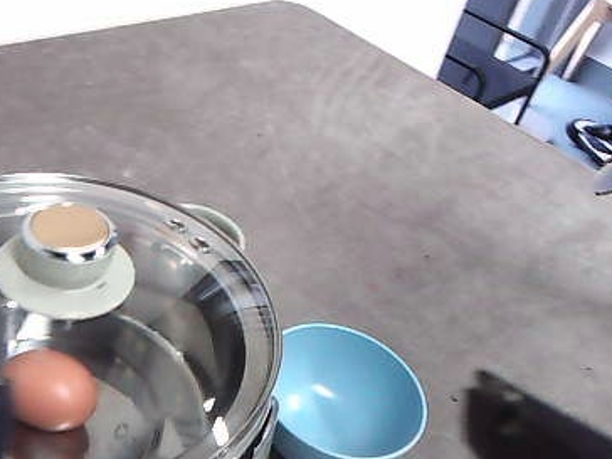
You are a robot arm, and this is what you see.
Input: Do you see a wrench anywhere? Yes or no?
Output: no
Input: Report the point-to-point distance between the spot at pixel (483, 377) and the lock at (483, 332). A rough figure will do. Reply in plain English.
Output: I can't see the lock here.
